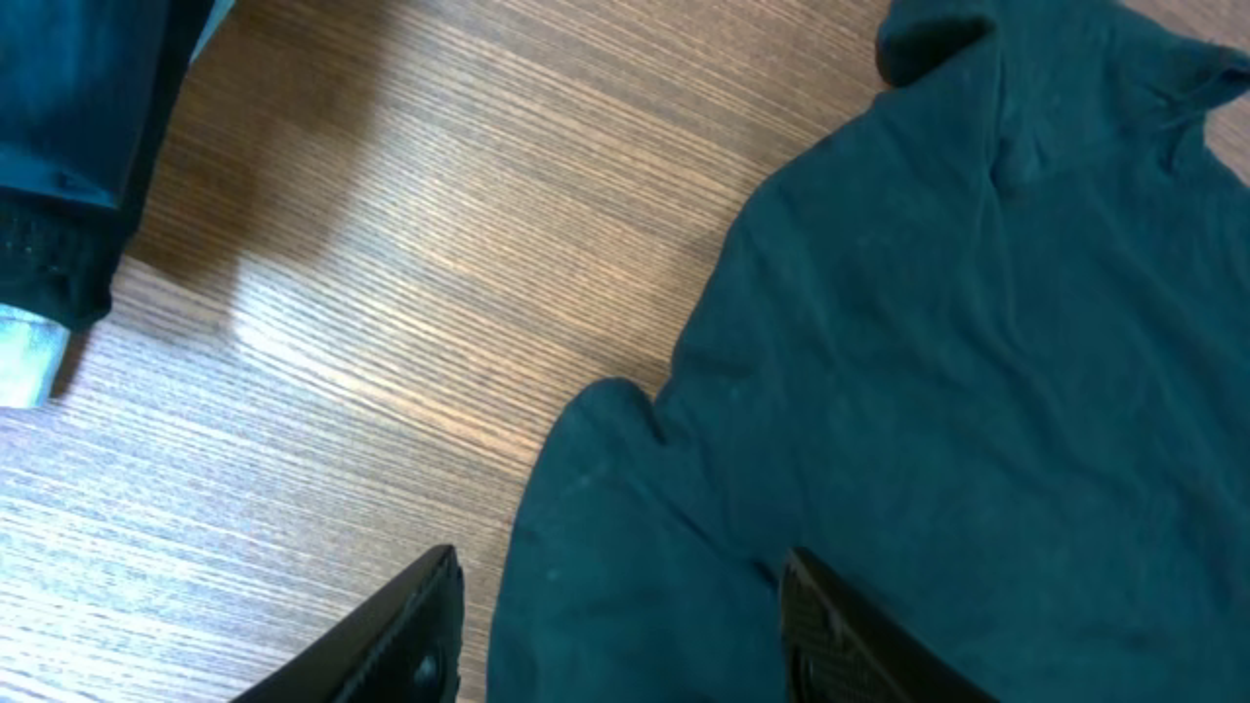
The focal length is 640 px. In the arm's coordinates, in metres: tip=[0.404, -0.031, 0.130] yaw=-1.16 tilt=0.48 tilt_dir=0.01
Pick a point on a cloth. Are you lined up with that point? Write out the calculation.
Cloth: pixel (948, 411)
Going straight down, the gripper lands at: (543, 438)
Error right in the picture ≈ 0.167 m
Error up in the picture ≈ 0.008 m
Picture right, in the arm's axes = (cos(yaw), sin(yaw)) = (cos(-1.16), sin(-1.16)) = (0.399, -0.917)
Picture up, in the arm's axes = (-sin(yaw), cos(yaw)) = (0.917, 0.399)
Move = error right * picture right + error up * picture up = 0.167 * (0.399, -0.917) + 0.008 * (0.917, 0.399) = (0.074, -0.150) m
Target = tip + move = (0.404, -0.031) + (0.074, -0.150) = (0.478, -0.181) m
Length of the move = sqrt(0.074^2 + (-0.150)^2) = 0.167 m
Lined up (within 0.02 m)? 0.167 >= 0.02, so no
